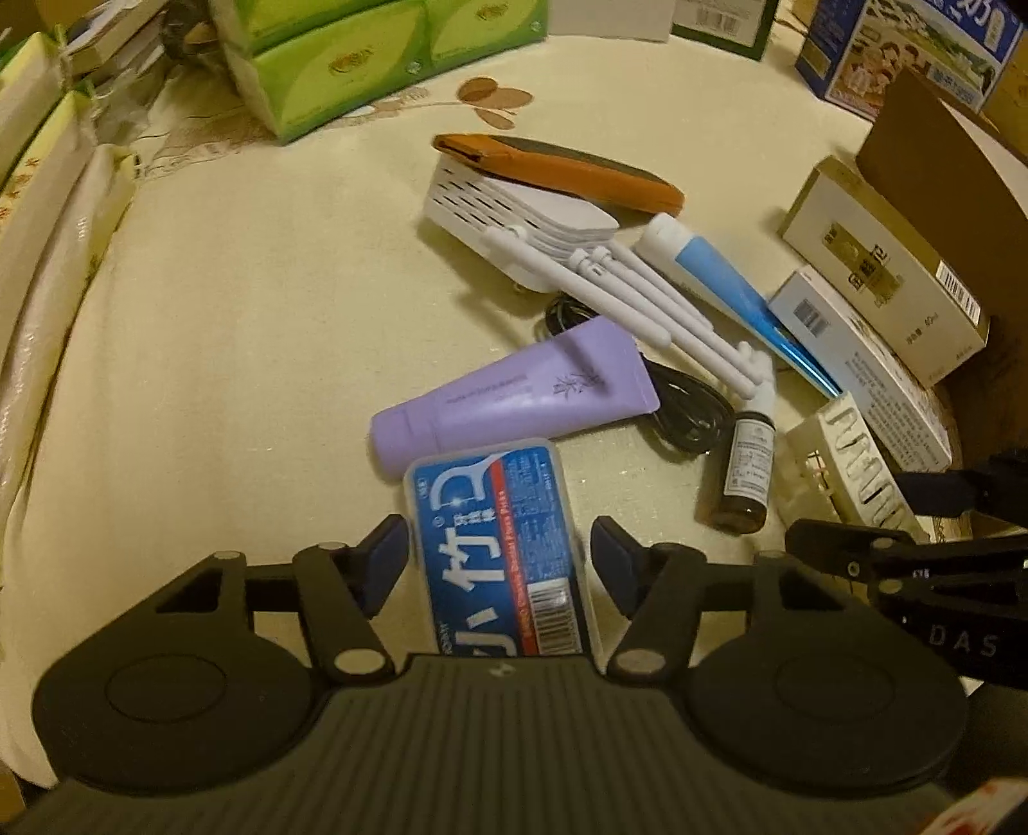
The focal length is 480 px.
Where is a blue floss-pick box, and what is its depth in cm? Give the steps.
Pixel: (495, 527)
Edge pixels: (422, 570), (576, 543)
Apparent size = √((576 - 422)² + (570 - 543)²) = 156 px
True size ≈ 4.9 cm
Distance = focal length × true size / apparent size = 480 × 4.9 / 156 = 15.1 cm
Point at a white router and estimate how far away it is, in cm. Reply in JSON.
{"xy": [514, 205], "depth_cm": 18.9}
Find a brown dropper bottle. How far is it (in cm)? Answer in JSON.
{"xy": [744, 474], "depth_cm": 16.9}
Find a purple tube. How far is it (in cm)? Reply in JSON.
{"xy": [514, 392], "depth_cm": 18.0}
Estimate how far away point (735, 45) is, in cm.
37.1
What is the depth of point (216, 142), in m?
0.30
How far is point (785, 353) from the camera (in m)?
0.19
